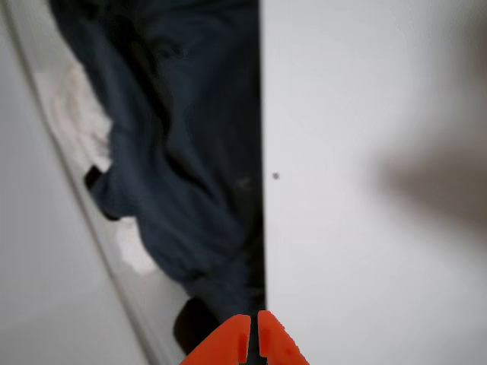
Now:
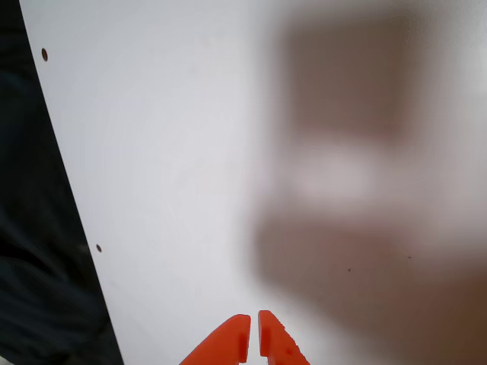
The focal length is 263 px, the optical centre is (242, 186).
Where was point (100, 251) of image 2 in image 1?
[277, 178]
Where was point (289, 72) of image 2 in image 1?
out of view
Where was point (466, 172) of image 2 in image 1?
out of view
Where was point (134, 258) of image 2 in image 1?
[313, 184]
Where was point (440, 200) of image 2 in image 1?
out of view
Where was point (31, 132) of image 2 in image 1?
[223, 78]
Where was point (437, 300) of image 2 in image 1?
out of view
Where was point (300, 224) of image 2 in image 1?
out of view
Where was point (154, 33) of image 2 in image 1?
out of view
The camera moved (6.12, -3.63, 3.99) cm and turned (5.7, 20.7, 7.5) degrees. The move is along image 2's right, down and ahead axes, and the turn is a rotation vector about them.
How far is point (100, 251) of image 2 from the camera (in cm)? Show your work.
Match in image 1: (277, 178)
Lens distortion: small
Without the rotation = (277, 178) rotated by (-5.7, -20.7, -7.5) degrees = (181, 206)
Parallax in x = 181 - 100 = 81 px
Pixels from centre = 181 - 242 = -61 px
Depth = (focal length · move right - pixels from centre · move ahead) / parallax = (263 · 6.12 - (-61) · 3.99) / 81 = (1609.56 - (-243.39)) / 81 = 1852.95 / 81 = 22.9 cm
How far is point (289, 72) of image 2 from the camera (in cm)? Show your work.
Match in image 1: out of view, so can't triangulate
Depth ≈ 9.8 cm
